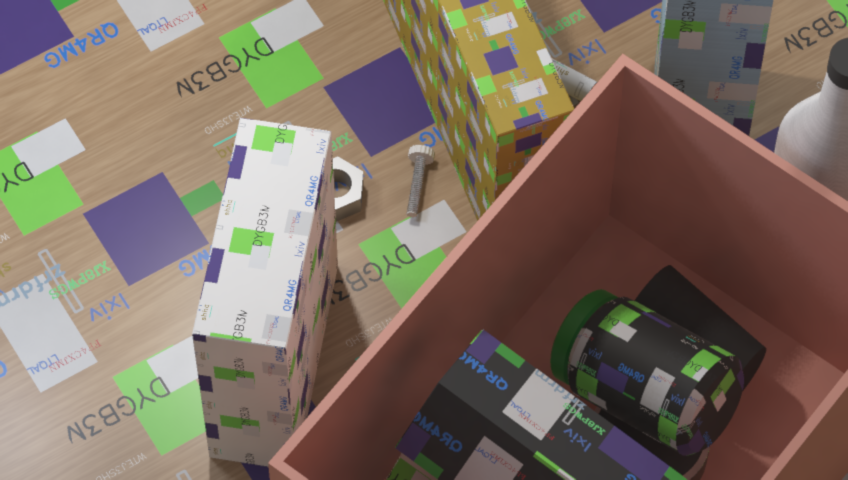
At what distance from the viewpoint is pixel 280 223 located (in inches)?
88.13

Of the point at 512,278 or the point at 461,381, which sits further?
the point at 512,278

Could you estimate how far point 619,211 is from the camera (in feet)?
8.039

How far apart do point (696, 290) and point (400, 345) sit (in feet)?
0.872

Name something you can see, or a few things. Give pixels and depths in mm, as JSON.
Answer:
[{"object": "box", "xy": [266, 290], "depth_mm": 2216}]

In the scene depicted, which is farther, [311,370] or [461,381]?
[311,370]

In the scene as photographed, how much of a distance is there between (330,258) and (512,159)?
156 mm

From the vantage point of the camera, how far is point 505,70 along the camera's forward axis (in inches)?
91.14

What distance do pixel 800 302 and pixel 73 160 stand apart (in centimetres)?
54.6

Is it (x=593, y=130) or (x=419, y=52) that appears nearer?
(x=593, y=130)

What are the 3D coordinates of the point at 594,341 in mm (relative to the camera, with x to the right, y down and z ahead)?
(116, 69, 2295)

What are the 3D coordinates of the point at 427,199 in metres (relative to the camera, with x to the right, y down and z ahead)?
(0.003, -0.030, 2.475)

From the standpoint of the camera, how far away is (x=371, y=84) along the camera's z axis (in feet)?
8.266

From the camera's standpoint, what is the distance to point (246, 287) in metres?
2.217

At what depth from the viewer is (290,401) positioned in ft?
7.450

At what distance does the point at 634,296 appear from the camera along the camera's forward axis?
2436 millimetres

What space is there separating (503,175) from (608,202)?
12.7 centimetres

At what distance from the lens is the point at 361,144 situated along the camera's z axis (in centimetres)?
249.6
